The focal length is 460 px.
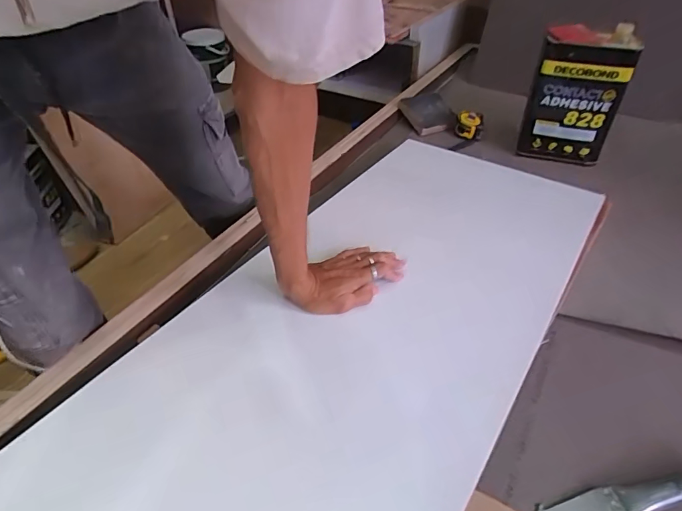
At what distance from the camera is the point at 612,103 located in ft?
3.007

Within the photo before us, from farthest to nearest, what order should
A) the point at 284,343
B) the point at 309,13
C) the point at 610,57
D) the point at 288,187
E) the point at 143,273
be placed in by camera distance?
the point at 143,273
the point at 610,57
the point at 284,343
the point at 288,187
the point at 309,13

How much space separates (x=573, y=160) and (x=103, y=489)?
40.51 inches

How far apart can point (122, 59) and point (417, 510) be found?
57.5cm

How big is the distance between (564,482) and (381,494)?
56.4 centimetres

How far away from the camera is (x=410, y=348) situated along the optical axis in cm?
87.2

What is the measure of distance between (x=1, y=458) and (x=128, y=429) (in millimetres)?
115

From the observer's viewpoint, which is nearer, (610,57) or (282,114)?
(282,114)

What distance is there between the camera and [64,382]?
0.548 metres

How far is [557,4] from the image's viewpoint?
1151mm

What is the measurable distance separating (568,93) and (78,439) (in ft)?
3.232

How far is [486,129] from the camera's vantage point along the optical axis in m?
1.248

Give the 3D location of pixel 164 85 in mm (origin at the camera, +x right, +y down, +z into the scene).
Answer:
(-229, -221, 594)

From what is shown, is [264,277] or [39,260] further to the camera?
[264,277]

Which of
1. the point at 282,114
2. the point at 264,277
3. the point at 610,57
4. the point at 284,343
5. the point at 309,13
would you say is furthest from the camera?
the point at 610,57

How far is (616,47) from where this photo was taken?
815mm

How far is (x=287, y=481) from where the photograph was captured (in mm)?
470

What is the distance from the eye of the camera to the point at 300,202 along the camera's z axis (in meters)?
0.492

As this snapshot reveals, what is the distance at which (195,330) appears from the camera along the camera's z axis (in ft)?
1.920

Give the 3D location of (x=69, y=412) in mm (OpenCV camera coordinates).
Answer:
(-300, 173, 506)

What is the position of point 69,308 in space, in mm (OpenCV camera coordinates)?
(-328, 64, 554)

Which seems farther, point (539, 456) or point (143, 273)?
point (143, 273)

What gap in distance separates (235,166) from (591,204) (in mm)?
605
